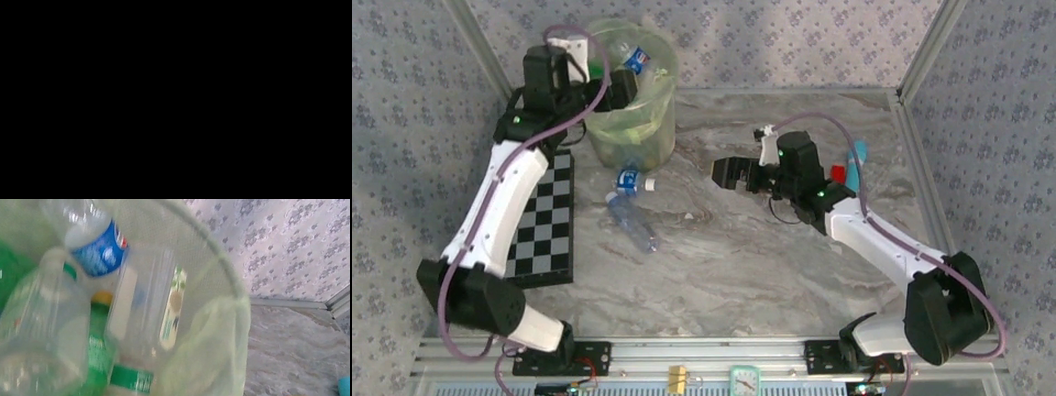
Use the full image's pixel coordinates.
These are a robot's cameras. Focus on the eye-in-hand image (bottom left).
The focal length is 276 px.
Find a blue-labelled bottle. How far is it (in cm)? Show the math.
Position in the image: (95, 249)
Endpoints: (67, 249), (115, 223)
Size in pixels = sqrt((115 - 67)^2 + (249 - 223)^2) = 55 px
Physical size: about 5.5 cm
Distance from the camera = focal length * physical size / size in pixels = 276 * 5.5 / 55 = 27.6 cm
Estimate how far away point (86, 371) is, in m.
0.22
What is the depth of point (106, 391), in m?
0.24
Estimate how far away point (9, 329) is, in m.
0.20
